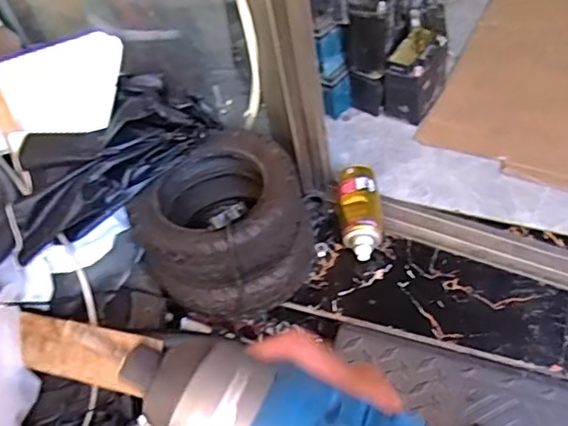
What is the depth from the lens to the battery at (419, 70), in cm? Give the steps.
Opposite edges: (431, 30), (398, 119)
Physical size across the line of sight ≈ 19.2 cm
Size in pixels = √((431 - 398)² + (119 - 30)²) = 95 px
Focal length ≈ 560 px
Distance from the camera = focal length × physical size / size in pixels = 560 × 19.2 / 95 = 113.2 cm
